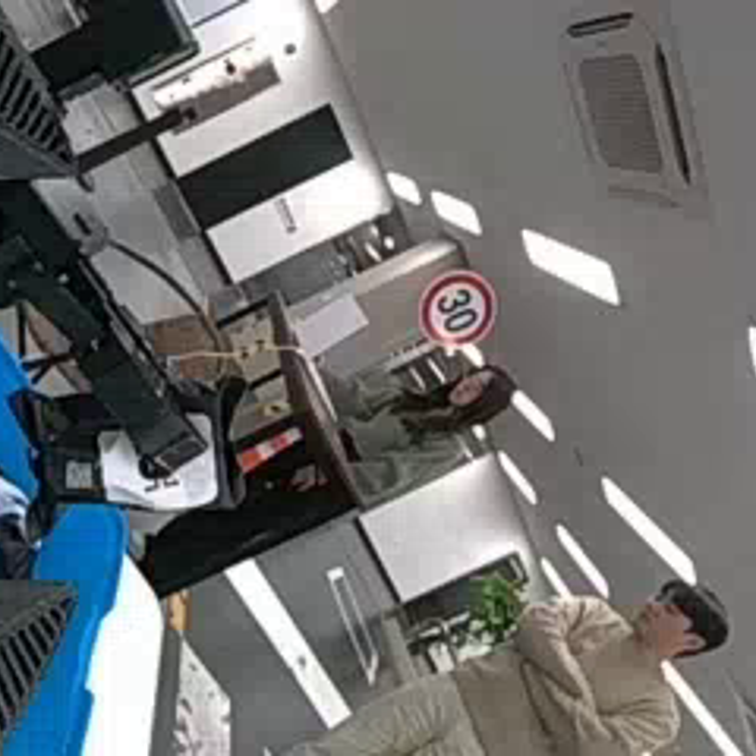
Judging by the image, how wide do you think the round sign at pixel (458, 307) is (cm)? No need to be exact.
43 centimeters
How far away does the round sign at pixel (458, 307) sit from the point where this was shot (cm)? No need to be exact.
398 centimeters
